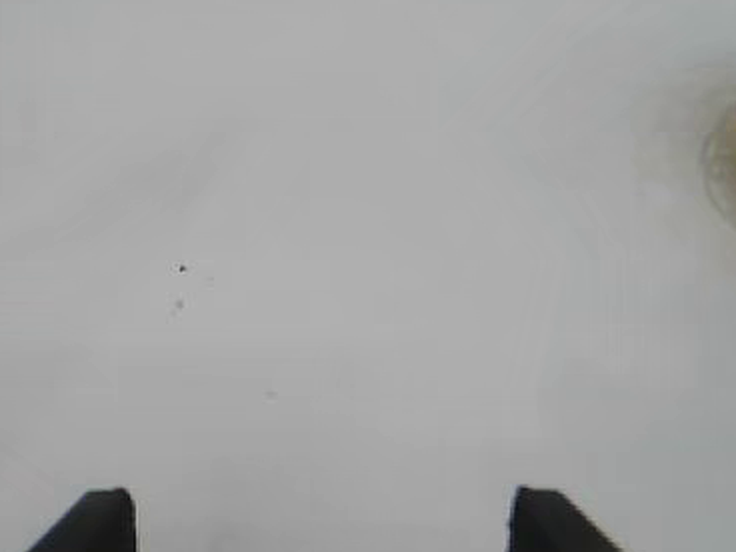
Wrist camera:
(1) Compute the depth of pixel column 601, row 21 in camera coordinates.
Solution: That's 54.7 cm.
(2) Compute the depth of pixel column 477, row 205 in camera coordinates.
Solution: That's 45.8 cm.
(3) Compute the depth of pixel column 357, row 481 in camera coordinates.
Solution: That's 36.4 cm.
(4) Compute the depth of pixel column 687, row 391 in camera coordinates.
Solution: That's 38.7 cm.
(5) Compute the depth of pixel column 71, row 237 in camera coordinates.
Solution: That's 45.3 cm.
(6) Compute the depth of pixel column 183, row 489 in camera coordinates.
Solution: That's 36.4 cm.
